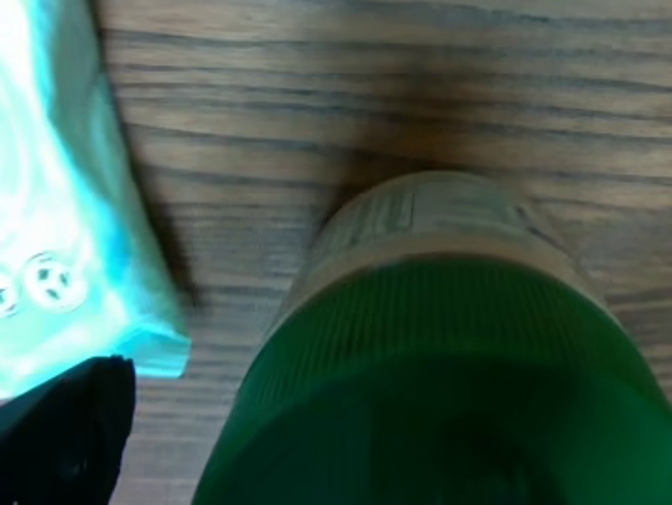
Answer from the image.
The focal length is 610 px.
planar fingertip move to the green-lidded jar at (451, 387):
right: 3 millimeters and up: 23 millimeters
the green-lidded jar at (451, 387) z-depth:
64 millimeters
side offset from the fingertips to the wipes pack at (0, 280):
left: 94 millimeters
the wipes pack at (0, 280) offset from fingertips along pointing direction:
38 millimeters
